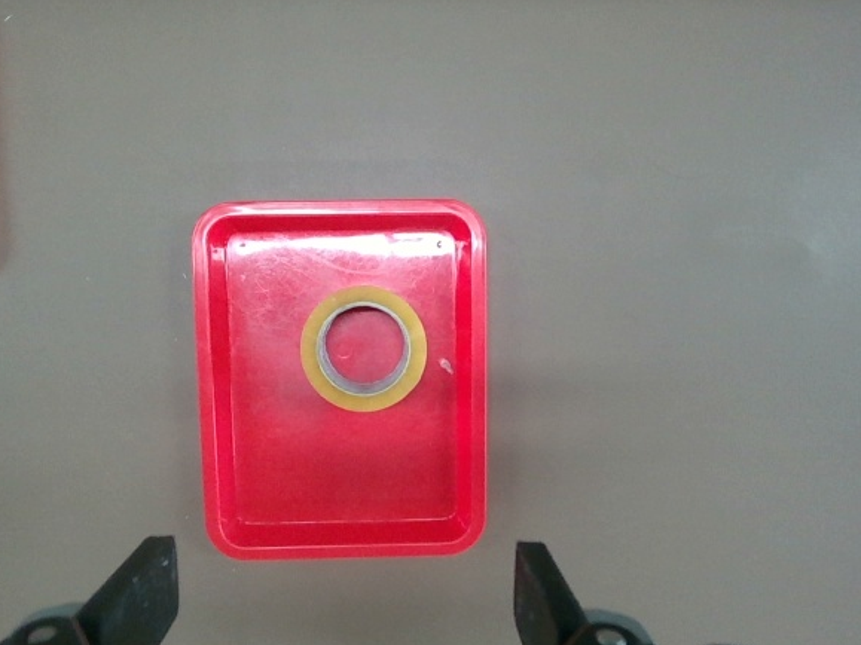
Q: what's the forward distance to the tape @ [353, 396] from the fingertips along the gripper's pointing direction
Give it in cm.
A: 34.7 centimetres
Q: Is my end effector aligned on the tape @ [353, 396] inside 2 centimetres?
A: No
